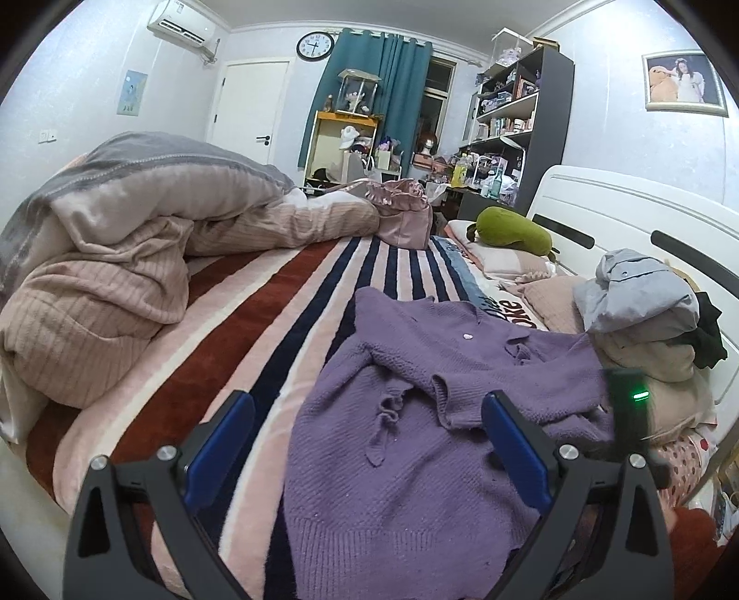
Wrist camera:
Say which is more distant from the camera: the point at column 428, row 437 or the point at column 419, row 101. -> the point at column 419, row 101
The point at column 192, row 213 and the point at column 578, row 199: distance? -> ~146.6 centimetres
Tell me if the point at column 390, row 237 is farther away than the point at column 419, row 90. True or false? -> false
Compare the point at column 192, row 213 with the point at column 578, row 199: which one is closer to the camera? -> the point at column 192, row 213
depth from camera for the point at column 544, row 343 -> ~51.8 centimetres
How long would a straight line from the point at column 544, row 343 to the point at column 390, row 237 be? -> ~69.4 centimetres
